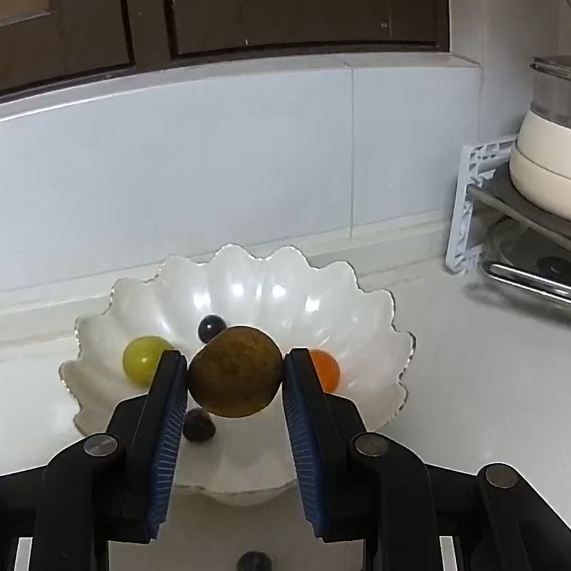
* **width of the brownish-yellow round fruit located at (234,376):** 2.7 cm.
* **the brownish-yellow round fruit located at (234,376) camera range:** 11.4 cm.
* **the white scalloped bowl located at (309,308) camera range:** 42.8 cm.
